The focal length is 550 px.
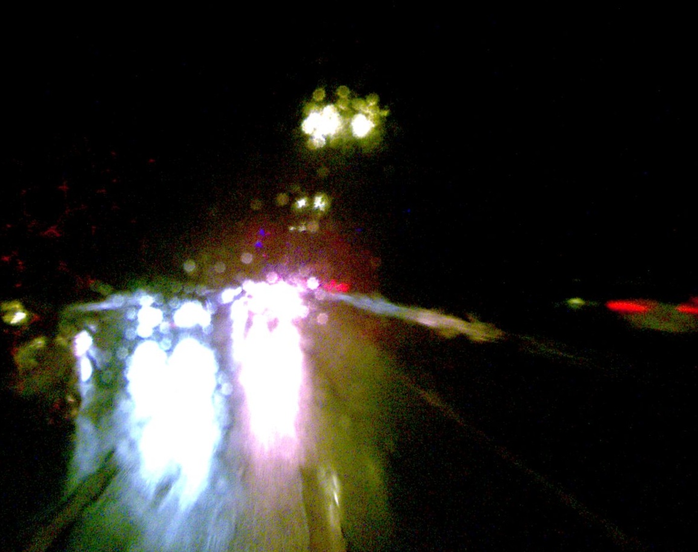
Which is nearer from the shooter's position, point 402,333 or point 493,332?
point 493,332

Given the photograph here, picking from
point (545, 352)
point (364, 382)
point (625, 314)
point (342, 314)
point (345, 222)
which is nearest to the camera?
point (545, 352)

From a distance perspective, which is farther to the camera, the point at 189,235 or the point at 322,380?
the point at 189,235

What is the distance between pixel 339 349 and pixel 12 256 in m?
45.2

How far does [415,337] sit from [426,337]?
0.51 meters

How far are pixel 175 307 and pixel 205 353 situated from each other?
3.78m

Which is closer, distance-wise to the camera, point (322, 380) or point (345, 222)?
point (322, 380)

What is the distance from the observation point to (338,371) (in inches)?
396

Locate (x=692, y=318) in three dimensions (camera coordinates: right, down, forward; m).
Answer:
(5.57, 0.70, 9.83)

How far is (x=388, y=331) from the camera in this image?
16071 mm

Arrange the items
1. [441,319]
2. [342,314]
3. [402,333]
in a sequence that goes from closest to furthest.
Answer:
[441,319] < [402,333] < [342,314]

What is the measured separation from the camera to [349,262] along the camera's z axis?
30876 mm

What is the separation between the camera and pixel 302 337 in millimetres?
16113

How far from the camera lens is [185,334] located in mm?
15818

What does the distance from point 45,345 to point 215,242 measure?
7249 centimetres

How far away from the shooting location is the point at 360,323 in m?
20.0

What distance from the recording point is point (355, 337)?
15.6 meters

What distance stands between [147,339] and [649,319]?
12.2 metres

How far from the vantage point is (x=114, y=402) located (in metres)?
7.71

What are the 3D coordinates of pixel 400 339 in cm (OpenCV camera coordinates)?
(131, 164, 1474)

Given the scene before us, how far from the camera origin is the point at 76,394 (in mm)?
6152

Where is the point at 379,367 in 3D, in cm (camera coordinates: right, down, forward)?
(54, 172, 1049)

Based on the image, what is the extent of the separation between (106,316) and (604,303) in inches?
915
